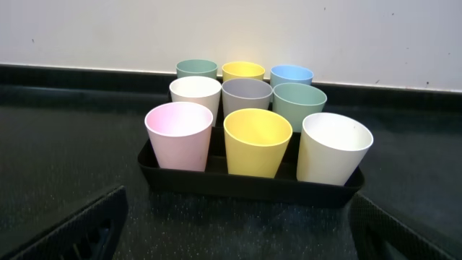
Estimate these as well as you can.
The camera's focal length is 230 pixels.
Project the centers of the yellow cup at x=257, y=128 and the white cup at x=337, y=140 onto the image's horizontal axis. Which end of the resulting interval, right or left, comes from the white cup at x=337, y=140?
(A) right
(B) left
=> (A) right
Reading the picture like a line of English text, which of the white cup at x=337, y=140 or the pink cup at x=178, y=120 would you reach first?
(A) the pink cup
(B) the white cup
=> (A) the pink cup
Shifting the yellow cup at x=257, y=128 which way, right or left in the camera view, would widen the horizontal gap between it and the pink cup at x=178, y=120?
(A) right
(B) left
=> (A) right
